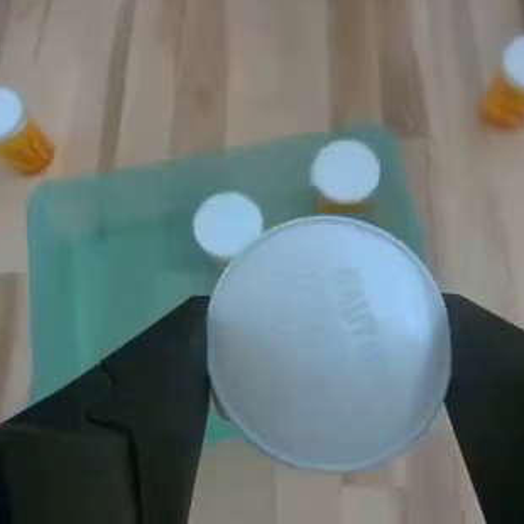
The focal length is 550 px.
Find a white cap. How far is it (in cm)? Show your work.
Location: (328, 330)
Opposite edges: (329, 217), (329, 470)
Size in pixels = 470 - 217 = 253 px
Actual size: about 4.3 cm
Distance from the camera = focal length * actual size / size in pixels = 550 * 4.3 / 253 = 9.3 cm
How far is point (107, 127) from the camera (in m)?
0.464
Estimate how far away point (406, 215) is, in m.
0.414
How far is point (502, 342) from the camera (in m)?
0.081
